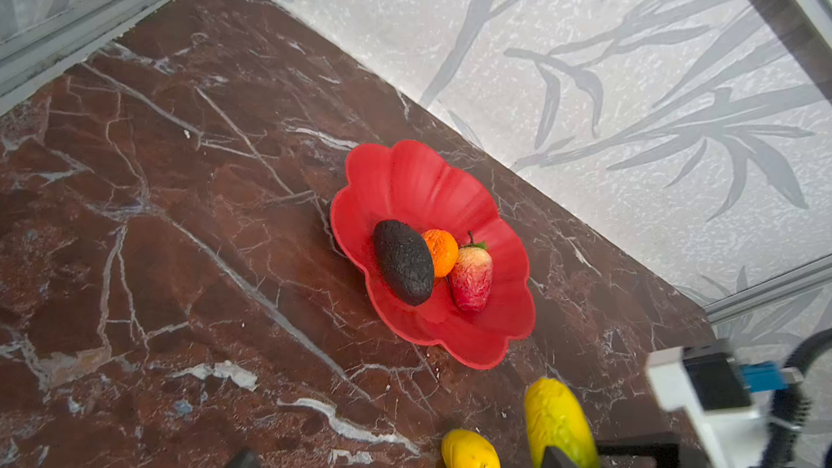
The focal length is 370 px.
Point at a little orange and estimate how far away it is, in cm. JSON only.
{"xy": [440, 240], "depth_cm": 39.9}
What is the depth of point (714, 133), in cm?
60.7
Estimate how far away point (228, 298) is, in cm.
29.6
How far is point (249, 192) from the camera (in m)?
0.35
